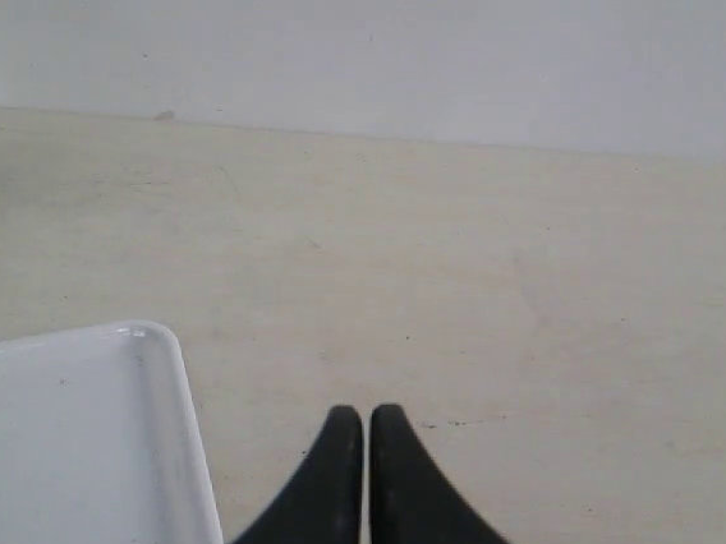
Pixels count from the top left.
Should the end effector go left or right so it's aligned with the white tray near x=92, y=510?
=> Left.
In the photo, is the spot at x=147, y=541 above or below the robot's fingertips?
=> Below.
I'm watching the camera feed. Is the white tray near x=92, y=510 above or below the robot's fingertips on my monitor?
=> Below.
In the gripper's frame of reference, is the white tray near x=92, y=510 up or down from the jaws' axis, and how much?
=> Down 5.2 in.
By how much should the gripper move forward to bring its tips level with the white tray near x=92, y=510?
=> About 5.5 in.
